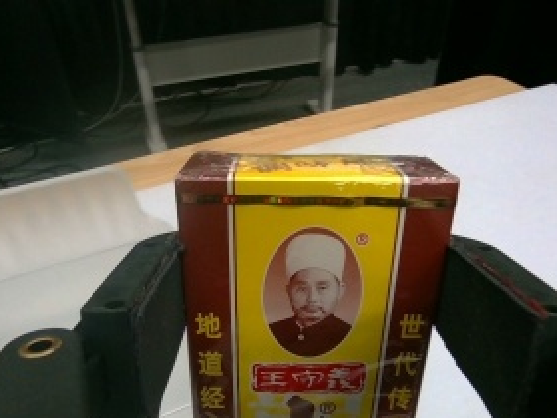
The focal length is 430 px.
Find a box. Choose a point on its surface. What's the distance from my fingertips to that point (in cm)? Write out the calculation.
Where the fingertips would meet: pixel (305, 267), depth ≈ 11.4 cm
Box: pixel (313, 233), depth ≈ 8.6 cm
Forward = object depth - fingertip depth = 8.6 - 11.4 = -2.8 cm
Right of the fingertips ≈ -0.1 cm
Down from the fingertips ≈ -0.9 cm
Straight-line distance = √(forward² + right² + down²) = √((-2.8)² + (-0.1)² + (-0.9)²) = 2.9 cm
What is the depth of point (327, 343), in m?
0.095
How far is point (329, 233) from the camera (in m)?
0.086
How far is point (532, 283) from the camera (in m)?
0.075
